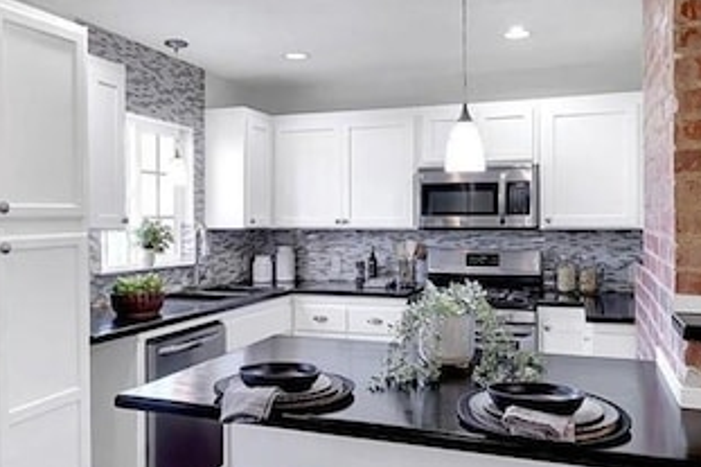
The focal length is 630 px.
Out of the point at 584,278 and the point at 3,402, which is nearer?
the point at 3,402

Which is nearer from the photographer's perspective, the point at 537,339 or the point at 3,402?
the point at 3,402

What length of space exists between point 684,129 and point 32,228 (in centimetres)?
213

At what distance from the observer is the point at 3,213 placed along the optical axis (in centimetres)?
209

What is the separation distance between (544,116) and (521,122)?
5.9 inches

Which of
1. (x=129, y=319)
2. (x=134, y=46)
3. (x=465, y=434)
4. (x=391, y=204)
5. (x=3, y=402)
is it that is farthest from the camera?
(x=391, y=204)

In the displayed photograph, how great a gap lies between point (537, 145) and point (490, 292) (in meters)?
1.04

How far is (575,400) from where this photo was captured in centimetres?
145

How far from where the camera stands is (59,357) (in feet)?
7.78

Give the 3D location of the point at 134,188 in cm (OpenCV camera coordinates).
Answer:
(-132, -28, 384)

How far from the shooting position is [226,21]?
3346mm

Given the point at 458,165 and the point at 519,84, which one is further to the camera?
the point at 519,84

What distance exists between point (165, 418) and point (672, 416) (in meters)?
2.20

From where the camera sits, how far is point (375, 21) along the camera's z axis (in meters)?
3.38

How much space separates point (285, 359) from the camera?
6.74 ft

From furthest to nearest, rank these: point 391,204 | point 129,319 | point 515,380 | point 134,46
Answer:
point 391,204
point 134,46
point 129,319
point 515,380

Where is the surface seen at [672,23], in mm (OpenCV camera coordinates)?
(902, -588, 1750)

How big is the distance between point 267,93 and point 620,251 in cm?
300

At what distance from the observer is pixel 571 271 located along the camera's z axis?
4220mm

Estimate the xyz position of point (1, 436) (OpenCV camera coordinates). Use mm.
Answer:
(-1169, 677, 2120)

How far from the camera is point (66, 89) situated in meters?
2.36

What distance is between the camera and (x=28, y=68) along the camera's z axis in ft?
7.23

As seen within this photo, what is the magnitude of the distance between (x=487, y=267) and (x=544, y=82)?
4.55 feet
